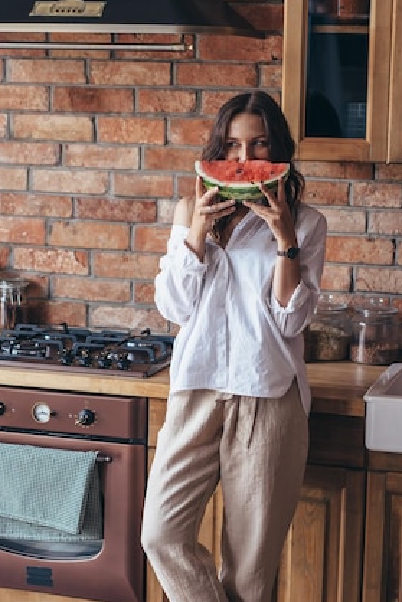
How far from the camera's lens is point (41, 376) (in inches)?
129

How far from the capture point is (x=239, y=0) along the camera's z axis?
365 centimetres

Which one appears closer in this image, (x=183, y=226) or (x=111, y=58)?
(x=183, y=226)

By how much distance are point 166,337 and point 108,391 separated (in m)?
0.48

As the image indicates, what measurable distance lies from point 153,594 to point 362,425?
0.75 m

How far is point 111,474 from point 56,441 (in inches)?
7.0

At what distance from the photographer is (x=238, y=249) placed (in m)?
2.96

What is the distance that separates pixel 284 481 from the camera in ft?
9.56

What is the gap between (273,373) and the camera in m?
2.87

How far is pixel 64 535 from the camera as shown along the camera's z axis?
3270 millimetres

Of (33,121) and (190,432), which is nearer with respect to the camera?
(190,432)

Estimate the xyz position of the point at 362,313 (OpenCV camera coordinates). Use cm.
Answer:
(46, 4, 347)

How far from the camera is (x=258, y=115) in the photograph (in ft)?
9.64

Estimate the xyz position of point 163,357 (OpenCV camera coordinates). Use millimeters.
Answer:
(-106, 160, 3413)

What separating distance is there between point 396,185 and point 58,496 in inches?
52.3

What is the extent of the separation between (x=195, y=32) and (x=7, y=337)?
1071 millimetres

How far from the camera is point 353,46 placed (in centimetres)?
324

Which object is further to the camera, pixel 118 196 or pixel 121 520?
pixel 118 196

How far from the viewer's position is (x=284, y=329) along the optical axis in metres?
2.89

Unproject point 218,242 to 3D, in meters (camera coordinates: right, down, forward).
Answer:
(0.04, -0.14, 3.00)

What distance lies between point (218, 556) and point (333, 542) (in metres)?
0.32
